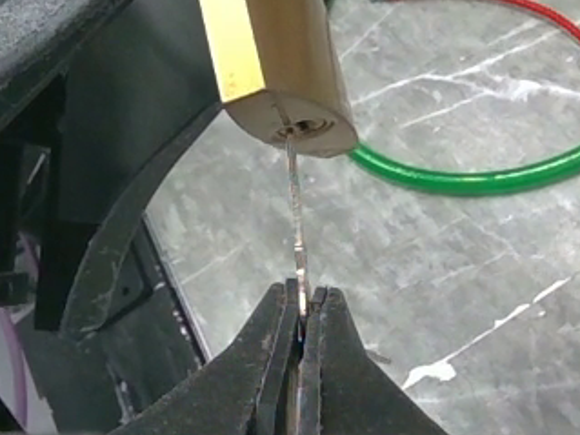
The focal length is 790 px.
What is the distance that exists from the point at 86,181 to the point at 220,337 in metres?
0.33

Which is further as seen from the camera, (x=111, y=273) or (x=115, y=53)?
(x=111, y=273)

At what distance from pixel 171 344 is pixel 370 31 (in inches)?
9.95

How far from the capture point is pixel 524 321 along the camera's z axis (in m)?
0.44

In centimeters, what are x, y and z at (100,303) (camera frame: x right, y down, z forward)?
(-5.3, 2.4, 22.7)

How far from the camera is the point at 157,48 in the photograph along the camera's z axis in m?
0.20

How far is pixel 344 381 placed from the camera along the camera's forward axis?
3.73 inches

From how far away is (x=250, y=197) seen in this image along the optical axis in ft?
1.80

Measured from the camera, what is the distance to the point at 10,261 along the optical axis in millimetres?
215

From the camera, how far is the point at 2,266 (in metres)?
0.21

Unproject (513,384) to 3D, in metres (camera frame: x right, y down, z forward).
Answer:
(0.125, 0.093, 0.433)

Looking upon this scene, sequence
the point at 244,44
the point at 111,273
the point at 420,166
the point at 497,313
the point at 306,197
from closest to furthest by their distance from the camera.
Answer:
1. the point at 244,44
2. the point at 111,273
3. the point at 497,313
4. the point at 420,166
5. the point at 306,197

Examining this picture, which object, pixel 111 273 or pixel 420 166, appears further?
pixel 420 166

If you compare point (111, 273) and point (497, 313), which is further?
point (497, 313)

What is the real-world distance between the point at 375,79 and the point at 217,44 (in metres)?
0.41

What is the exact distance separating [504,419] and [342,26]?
0.28 m

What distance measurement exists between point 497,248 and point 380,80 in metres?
0.14

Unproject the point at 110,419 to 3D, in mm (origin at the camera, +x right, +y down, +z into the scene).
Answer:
(-121, 136, 545)

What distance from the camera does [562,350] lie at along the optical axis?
1.398ft

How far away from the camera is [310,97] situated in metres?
0.14

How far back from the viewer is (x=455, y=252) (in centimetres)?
46.9

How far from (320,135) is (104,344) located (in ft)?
1.44

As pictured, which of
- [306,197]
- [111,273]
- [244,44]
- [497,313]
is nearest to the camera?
[244,44]
